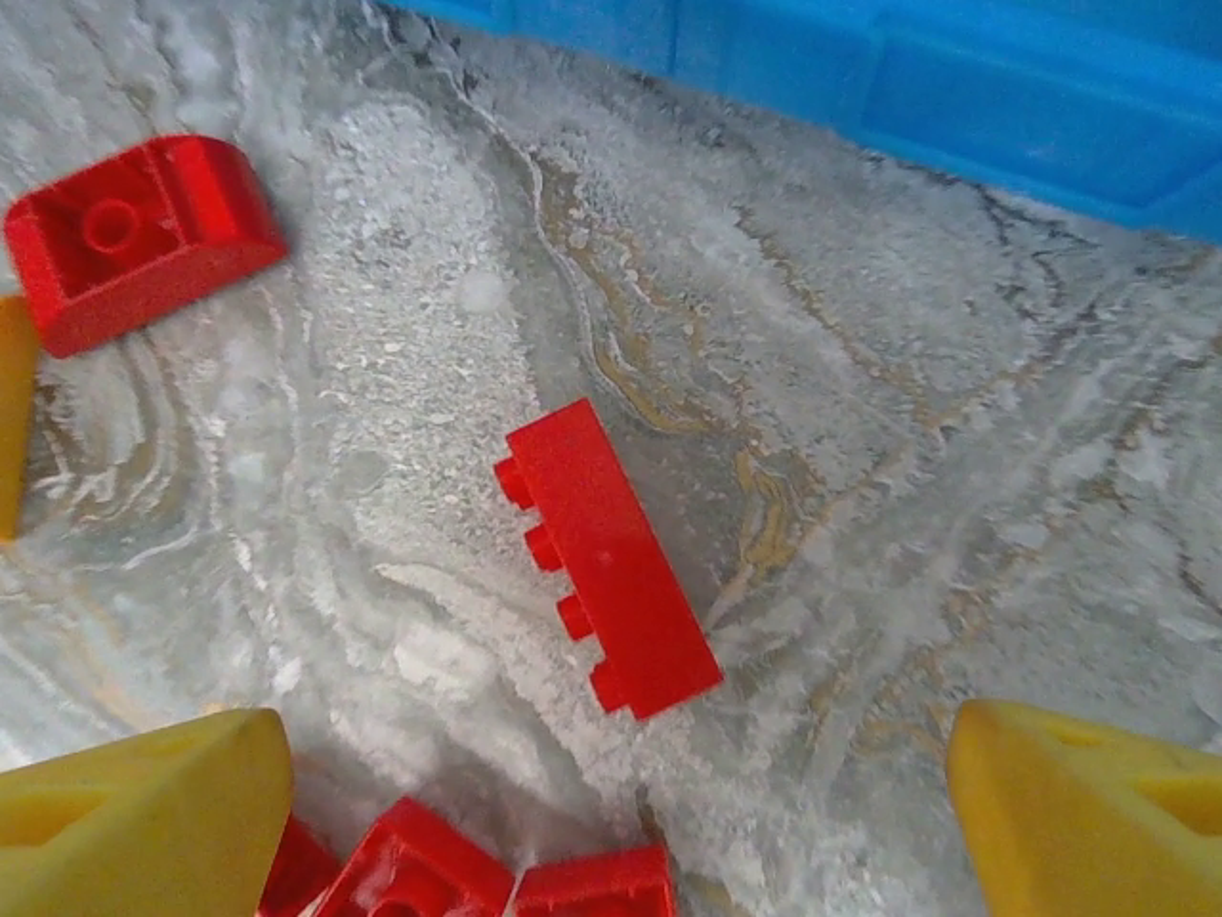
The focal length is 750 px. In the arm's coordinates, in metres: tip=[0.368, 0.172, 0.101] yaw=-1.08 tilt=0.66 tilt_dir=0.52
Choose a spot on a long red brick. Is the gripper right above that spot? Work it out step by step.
Long red brick: at (606, 558)
Going straight down, the gripper lands at: (627, 699)
Gap right in the picture ≈ -0.004 m
Gap up in the picture ≈ 0.028 m
Picture right, in the arm's axes = (cos(yaw), sin(yaw)) = (cos(-1.08), sin(-1.08)) = (0.471, -0.882)
Picture up, in the arm's axes = (-sin(yaw), cos(yaw)) = (0.882, 0.471)
Move = gap right × picture right + gap up × picture up = -0.004 × (0.471, -0.882) + 0.028 × (0.882, 0.471) = (0.023, 0.017) m
New position = tip + move = (0.368, 0.172) + (0.023, 0.017) = (0.391, 0.189) m
Length of the move = √(0.023² + 0.017²) = 0.029 m
Lined up (within 0.02 m)? 0.029 ≥ 0.02, so no
